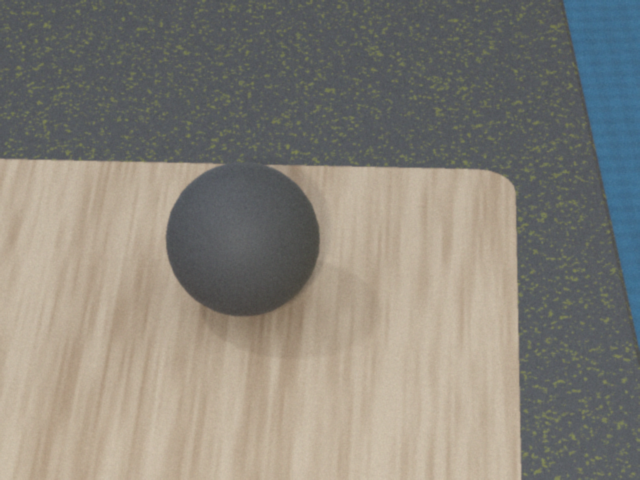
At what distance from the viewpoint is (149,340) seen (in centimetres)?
91.5

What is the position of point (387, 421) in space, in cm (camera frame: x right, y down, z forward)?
(2.4, 6.4, 87.9)

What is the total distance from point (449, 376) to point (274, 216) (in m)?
0.09

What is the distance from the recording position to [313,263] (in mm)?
908

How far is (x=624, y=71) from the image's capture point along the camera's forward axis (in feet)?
8.28

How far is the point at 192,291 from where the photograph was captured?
35.63 inches

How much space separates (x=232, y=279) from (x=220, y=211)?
2.5 centimetres

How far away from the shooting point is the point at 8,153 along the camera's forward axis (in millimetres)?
1008

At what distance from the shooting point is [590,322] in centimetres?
92.1

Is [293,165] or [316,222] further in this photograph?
[293,165]

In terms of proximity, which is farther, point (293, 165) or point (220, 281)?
point (293, 165)

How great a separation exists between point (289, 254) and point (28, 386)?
0.345ft

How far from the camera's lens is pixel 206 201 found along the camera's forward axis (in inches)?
35.19

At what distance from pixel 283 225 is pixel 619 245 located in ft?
4.72

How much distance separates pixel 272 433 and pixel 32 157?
0.19 meters

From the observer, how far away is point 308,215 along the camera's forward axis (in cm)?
90.4

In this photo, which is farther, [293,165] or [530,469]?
[293,165]

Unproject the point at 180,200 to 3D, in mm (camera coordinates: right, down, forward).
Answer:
(-51, -14, 906)

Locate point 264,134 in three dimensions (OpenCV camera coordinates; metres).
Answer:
(-0.023, -0.043, 1.017)

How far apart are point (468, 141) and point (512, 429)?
173mm

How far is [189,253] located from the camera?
2.936 ft
